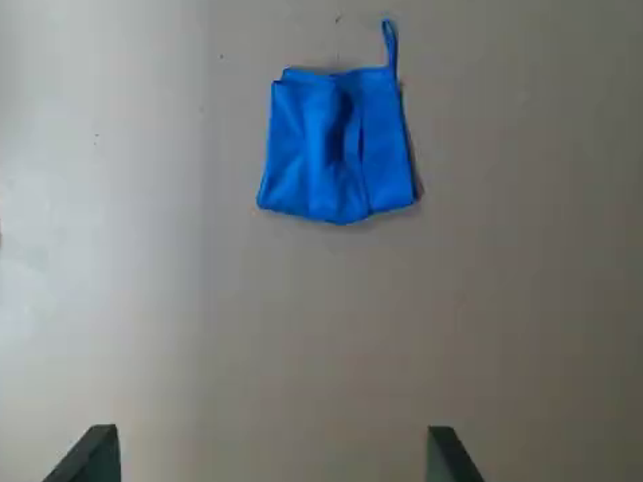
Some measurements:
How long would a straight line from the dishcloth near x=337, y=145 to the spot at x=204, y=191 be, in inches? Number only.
5.9
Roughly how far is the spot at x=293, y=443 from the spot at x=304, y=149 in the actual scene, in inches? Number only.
13.9
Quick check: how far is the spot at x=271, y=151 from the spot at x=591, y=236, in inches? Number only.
14.2
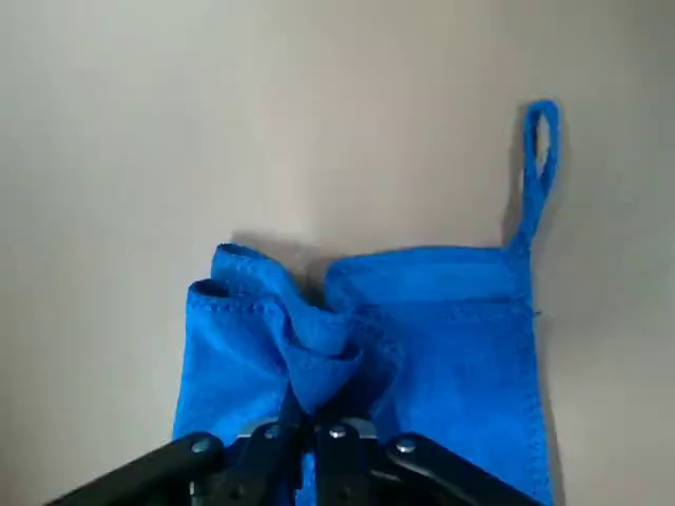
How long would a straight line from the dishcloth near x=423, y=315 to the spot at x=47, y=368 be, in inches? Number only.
7.3
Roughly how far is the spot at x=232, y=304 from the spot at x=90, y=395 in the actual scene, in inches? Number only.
4.3
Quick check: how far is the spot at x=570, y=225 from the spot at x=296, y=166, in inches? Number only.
3.7
